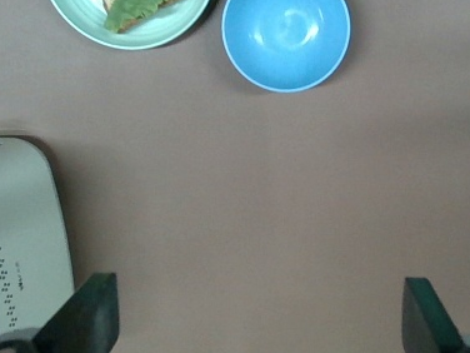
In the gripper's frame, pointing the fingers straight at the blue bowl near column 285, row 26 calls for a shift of 0.003 m to the right and 0.134 m up.
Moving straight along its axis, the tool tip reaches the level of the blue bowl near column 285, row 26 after 0.400 m.
